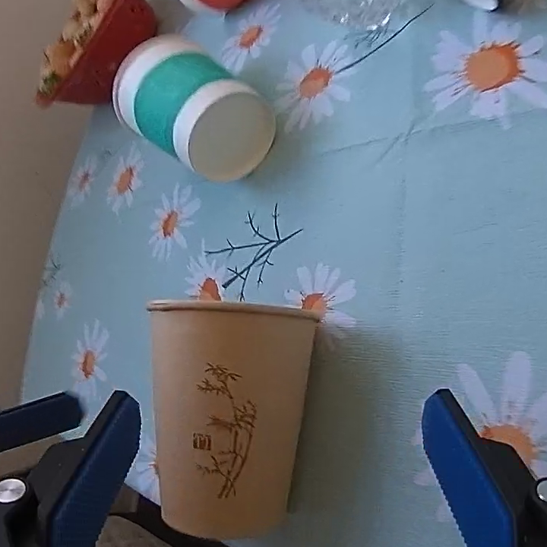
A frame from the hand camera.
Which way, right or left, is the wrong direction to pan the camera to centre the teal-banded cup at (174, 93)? right
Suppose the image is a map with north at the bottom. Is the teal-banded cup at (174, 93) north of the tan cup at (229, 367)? no
